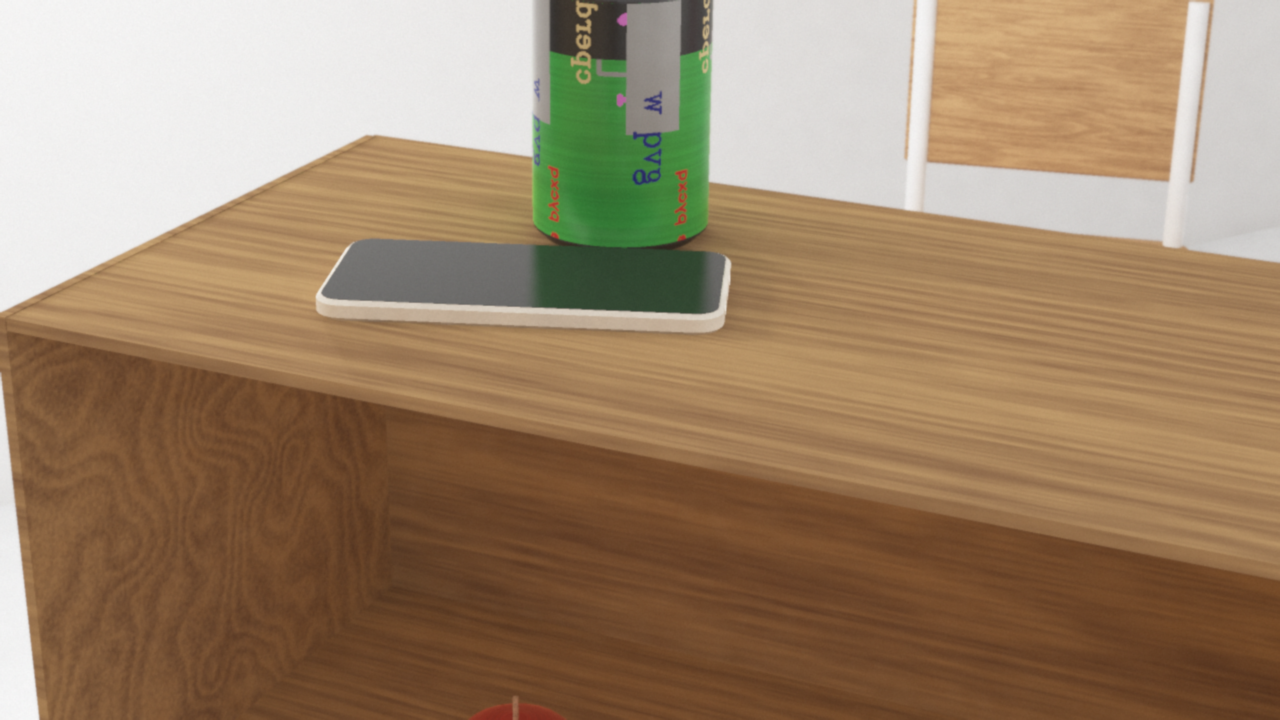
Quick one: depth of the phone seen at (528, 286) (inches)? Tell me briefly.
Answer:
From the lens, the phone seen at (528, 286) is about 31.9 inches away.
Quick one: depth of the spot at pixel (839, 1) (inches)? Tell me briefly.
Answer:
From the lens, the spot at pixel (839, 1) is about 150.7 inches away.
Quick one: depth of the spot at pixel (302, 617) (inches)? Tell me briefly.
Answer:
From the lens, the spot at pixel (302, 617) is about 40.8 inches away.
